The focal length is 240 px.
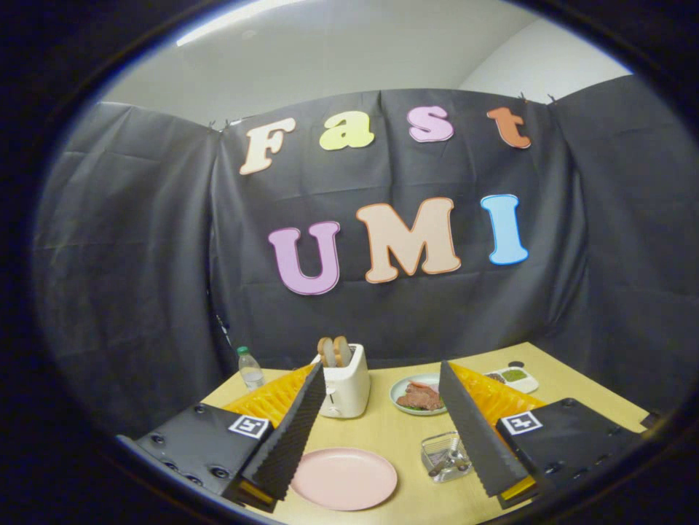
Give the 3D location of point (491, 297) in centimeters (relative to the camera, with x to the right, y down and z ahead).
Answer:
(52.7, 14.6, 76.8)

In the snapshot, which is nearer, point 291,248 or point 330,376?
point 330,376

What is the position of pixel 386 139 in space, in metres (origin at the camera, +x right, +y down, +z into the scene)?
(0.132, -0.582, 0.854)

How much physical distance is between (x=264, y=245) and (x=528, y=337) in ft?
3.807

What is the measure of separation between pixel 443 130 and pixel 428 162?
20.7cm

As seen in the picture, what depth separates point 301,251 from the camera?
36.27 inches

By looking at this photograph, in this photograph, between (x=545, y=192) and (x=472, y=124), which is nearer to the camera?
(x=545, y=192)

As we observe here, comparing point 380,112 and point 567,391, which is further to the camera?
point 380,112

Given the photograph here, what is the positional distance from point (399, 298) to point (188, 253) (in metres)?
0.941

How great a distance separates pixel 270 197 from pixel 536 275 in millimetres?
1141

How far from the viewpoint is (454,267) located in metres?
0.802

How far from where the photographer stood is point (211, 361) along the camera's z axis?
0.851 metres

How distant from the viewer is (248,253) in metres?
0.949

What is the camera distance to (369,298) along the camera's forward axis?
34.22 inches

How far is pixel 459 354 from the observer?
0.785 meters

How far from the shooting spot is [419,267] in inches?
32.79

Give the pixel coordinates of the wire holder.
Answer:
(445, 457)

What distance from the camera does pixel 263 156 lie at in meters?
0.962

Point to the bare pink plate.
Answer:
[344,477]
